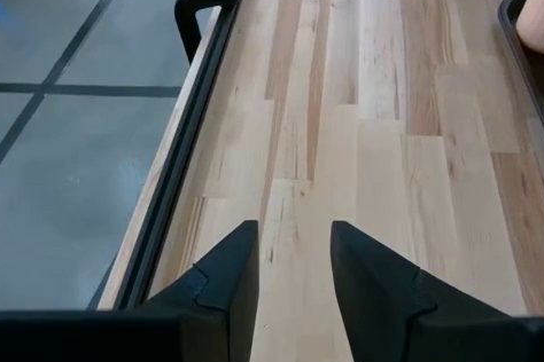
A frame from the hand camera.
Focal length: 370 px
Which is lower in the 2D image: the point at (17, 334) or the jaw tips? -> The point at (17, 334).
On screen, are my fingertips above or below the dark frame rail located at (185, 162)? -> Below.
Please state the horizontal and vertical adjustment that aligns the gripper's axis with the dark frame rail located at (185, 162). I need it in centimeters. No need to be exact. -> 10 cm left, 7 cm down.
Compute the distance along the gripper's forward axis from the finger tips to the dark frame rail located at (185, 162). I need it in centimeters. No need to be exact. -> About 30 cm.
